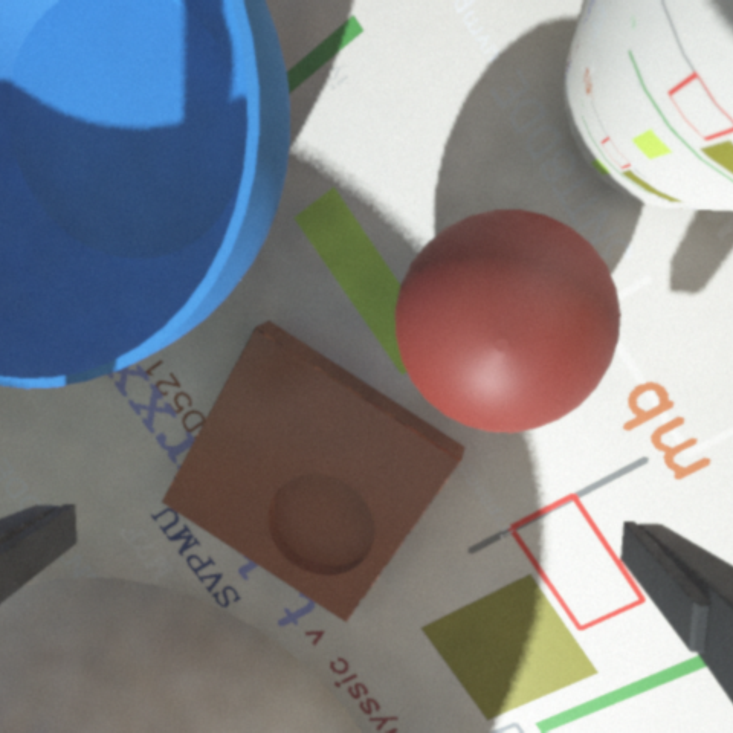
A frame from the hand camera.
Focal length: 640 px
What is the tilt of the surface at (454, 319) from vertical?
67 deg.
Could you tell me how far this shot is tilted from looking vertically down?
20 deg.
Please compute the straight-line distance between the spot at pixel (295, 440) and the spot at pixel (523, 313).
78 mm.
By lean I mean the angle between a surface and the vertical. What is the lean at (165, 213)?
90 deg.
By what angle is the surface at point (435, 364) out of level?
36 deg.
